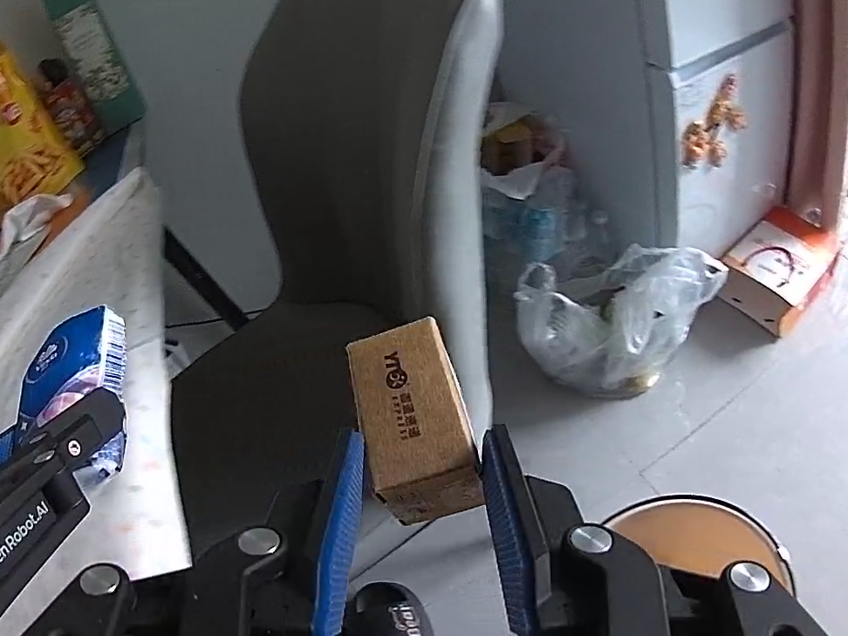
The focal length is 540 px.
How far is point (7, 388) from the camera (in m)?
0.374
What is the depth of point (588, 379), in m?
1.001
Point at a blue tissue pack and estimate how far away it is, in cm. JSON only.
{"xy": [81, 356], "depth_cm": 17.2}
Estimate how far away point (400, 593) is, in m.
0.832
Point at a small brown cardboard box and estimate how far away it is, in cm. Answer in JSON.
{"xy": [420, 454], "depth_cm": 12.5}
